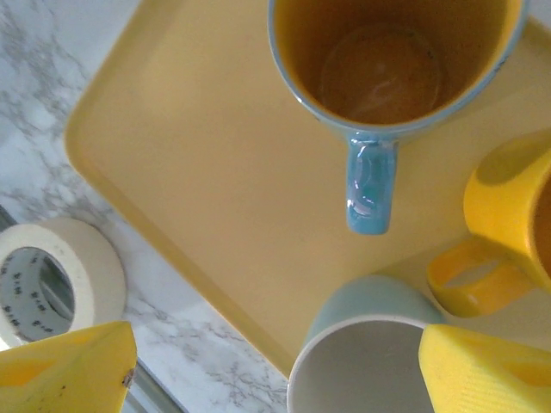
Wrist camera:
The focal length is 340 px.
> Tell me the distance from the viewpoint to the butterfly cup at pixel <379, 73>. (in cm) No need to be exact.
Roughly 21 centimetres.
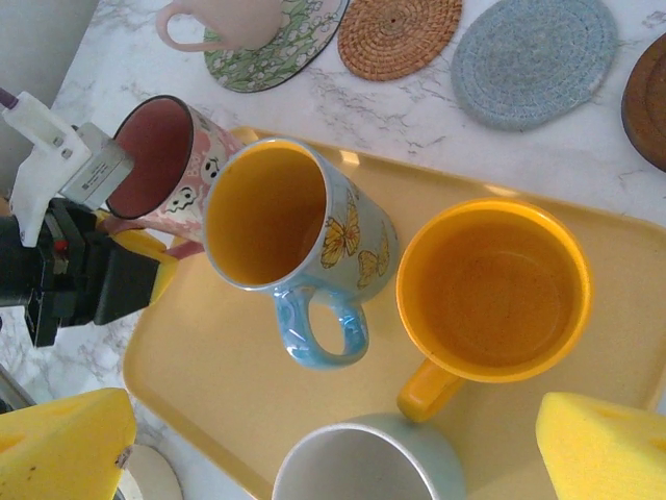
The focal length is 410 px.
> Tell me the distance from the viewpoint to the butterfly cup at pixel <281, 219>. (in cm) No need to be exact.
Roughly 30 centimetres.
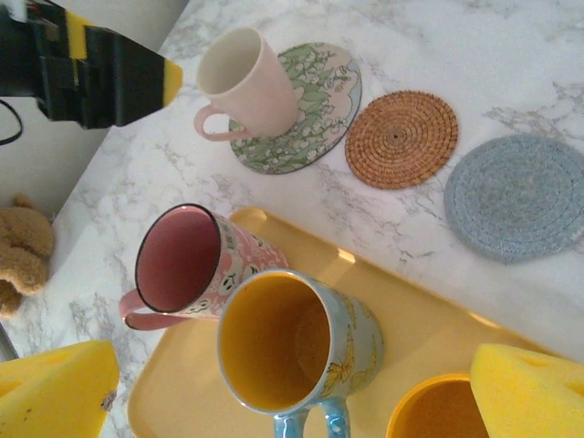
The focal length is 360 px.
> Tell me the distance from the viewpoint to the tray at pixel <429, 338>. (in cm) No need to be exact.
Roughly 28 centimetres.
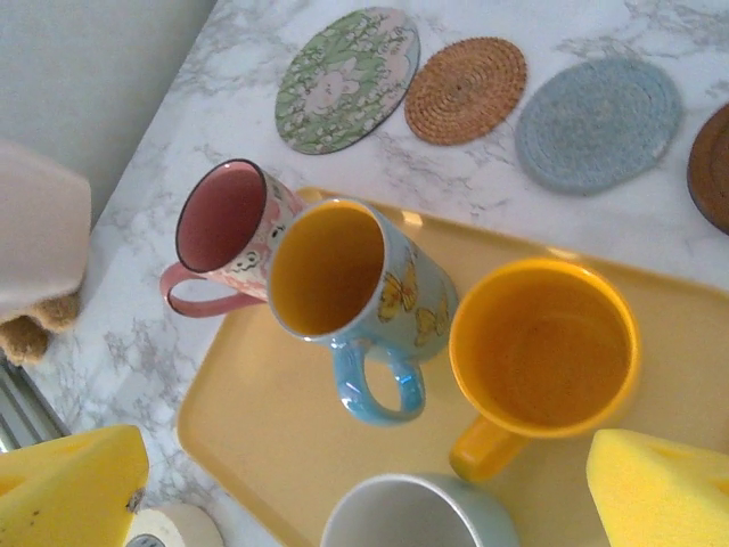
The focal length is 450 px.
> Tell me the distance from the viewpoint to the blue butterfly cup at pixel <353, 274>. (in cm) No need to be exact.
Roughly 34 centimetres.
